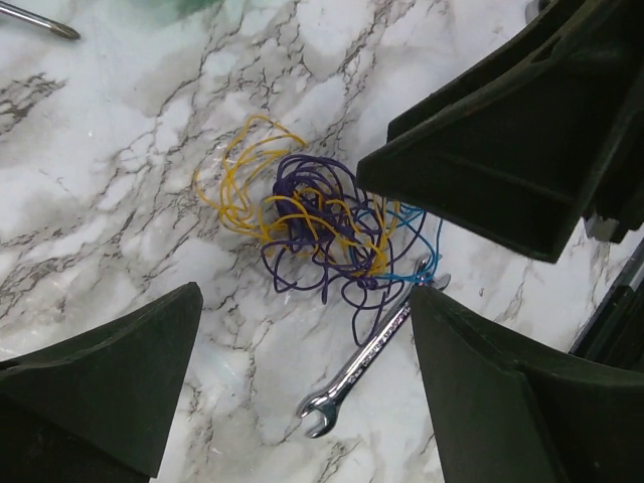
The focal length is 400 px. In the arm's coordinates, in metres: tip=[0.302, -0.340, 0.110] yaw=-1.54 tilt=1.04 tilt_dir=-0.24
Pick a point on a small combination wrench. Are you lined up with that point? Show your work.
Small combination wrench: at (327, 399)
Where the gripper would land if it went straight down: (249, 293)
Error right in the image ≈ 0.050 m
Error up in the image ≈ -0.067 m
Image right, in the arm's axes = (cos(yaw), sin(yaw)) = (cos(-1.54), sin(-1.54)) = (0.031, -1.000)
Image up, in the arm's axes = (-sin(yaw), cos(yaw)) = (1.000, 0.031)
Move = error right × image right + error up × image up = 0.050 × (0.031, -1.000) + (-0.067) × (1.000, 0.031) = (-0.065, -0.052) m
Target = tip + move = (0.302, -0.340) + (-0.065, -0.052) = (0.237, -0.392) m
Distance to move = √((-0.065)² + (-0.052)²) = 0.083 m
Lined up (within 0.02 m)? 0.083 ≥ 0.02, so no
